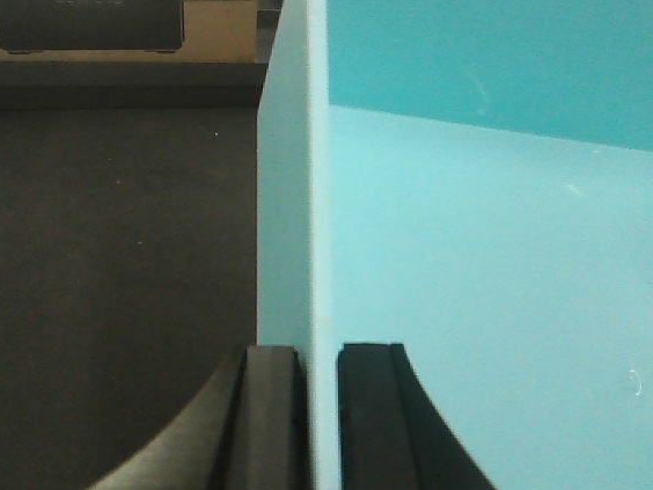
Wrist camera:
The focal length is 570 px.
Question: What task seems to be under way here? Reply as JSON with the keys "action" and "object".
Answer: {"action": "gripping or about to grip the wall", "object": "light turquoise container"}

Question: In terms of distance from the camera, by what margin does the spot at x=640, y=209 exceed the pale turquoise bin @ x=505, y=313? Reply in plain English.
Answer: About 3.7 cm further away.

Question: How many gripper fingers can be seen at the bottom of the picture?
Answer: Two gripper fingers can be seen.

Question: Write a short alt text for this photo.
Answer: Gripper straddling a turquoise wall

